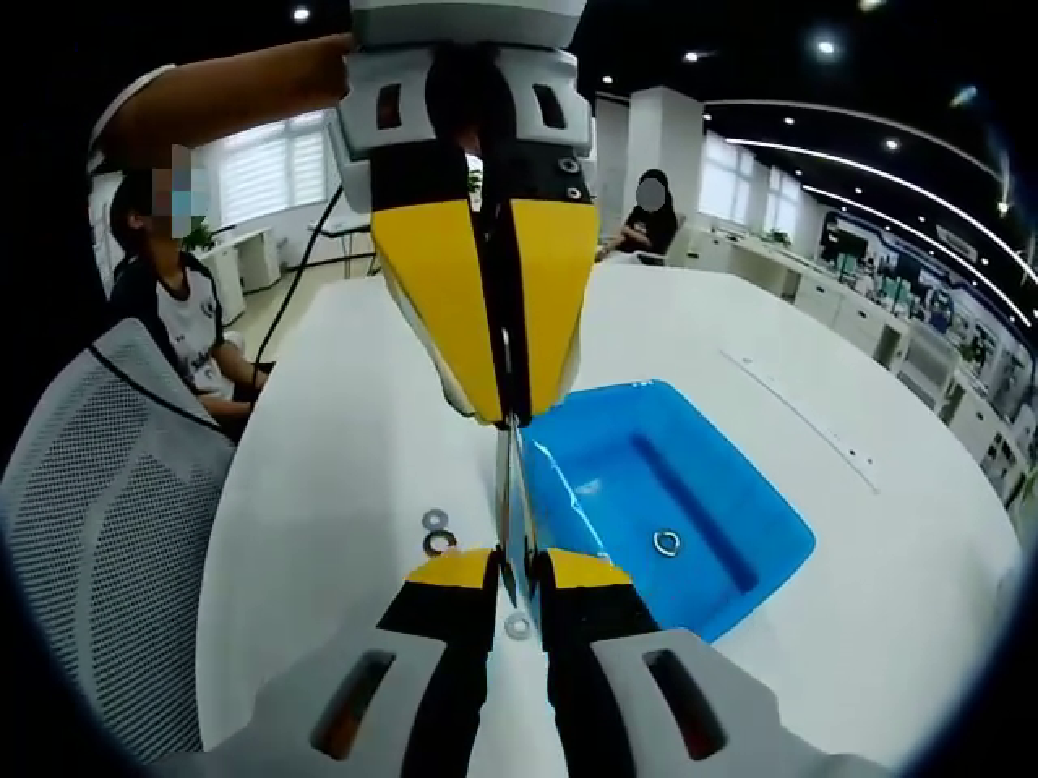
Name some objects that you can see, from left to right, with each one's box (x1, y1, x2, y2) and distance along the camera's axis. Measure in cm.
white cabinet: [234, 230, 281, 292], 283.7 cm
metal washer: [422, 507, 448, 532], 19.6 cm
metal washer: [504, 611, 532, 640], 14.4 cm
blue plastic tray: [522, 381, 816, 642], 23.1 cm
white cabinet: [688, 233, 733, 272], 261.1 cm

